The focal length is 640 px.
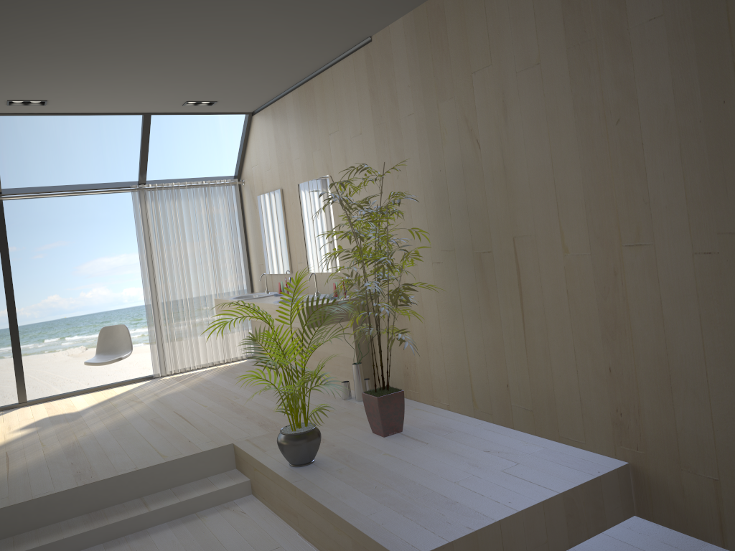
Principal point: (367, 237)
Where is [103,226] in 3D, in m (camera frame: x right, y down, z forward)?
(-6.74, -0.28, 16.18)

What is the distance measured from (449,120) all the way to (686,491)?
95.8 inches

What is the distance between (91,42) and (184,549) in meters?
3.17

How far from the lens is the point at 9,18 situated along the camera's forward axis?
3634 mm

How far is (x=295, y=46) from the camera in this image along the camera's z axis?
4.80 m

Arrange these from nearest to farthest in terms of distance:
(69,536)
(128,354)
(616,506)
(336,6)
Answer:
1. (616,506)
2. (69,536)
3. (336,6)
4. (128,354)

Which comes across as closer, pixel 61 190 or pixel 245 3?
pixel 245 3

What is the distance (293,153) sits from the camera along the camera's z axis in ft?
20.2

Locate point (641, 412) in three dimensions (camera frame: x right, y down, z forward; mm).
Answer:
(1325, 846, 3074)

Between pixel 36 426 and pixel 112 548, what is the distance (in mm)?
2349

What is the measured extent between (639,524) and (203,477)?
2621 millimetres

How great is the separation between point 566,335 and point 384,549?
1500 mm

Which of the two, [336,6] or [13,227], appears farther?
[13,227]

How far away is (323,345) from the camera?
5724 mm

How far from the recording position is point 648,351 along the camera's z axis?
9.86ft

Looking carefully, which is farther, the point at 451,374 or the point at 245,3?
the point at 451,374

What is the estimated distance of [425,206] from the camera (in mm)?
4402

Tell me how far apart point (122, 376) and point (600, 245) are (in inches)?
606

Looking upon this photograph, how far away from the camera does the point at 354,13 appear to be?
4.22 meters

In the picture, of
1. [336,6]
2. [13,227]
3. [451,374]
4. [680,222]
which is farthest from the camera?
[13,227]

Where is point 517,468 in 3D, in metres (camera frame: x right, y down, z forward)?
(0.77, 1.19, 3.26)

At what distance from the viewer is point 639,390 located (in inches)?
121

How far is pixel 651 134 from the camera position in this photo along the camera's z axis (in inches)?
113
